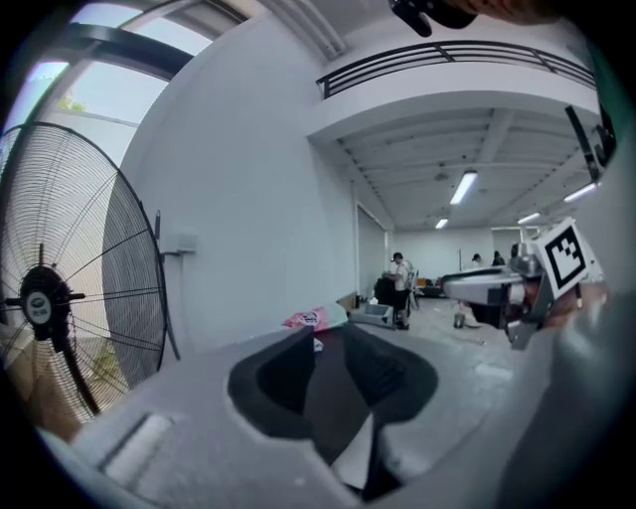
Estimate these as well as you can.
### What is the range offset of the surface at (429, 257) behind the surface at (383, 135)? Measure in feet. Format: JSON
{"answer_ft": 10.6}

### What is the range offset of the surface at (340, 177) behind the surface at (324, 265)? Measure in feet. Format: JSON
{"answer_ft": 1.3}

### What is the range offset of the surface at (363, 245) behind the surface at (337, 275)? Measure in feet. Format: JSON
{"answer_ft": 4.2}

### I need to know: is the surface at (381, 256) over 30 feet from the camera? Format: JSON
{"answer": false}

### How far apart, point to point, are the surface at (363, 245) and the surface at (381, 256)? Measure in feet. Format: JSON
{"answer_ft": 5.6}

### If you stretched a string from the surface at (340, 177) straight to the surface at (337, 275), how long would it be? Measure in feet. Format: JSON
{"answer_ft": 4.3}

